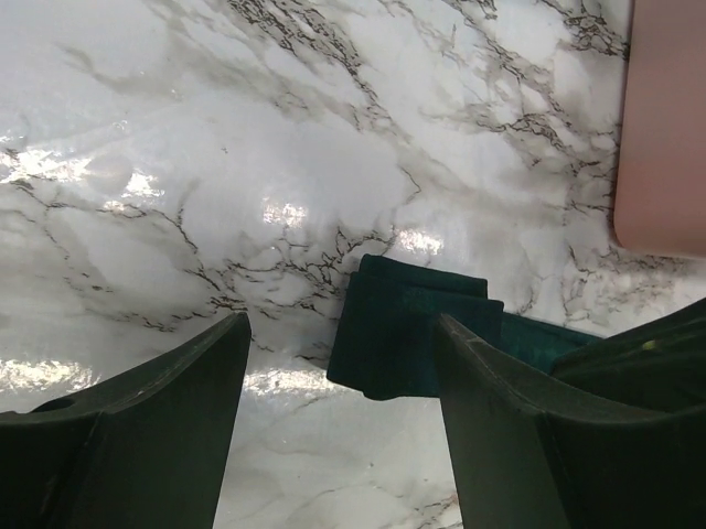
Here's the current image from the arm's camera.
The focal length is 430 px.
Which is farther away in this picture, point (447, 27) or point (21, 331)?
point (447, 27)
Which is farther away in this picture, point (93, 88) or point (393, 252)?
point (393, 252)
Which is farther away in this picture, point (33, 390) or point (567, 208)?
point (567, 208)
what depth is point (268, 333) at
In mm, please.
~181 millimeters
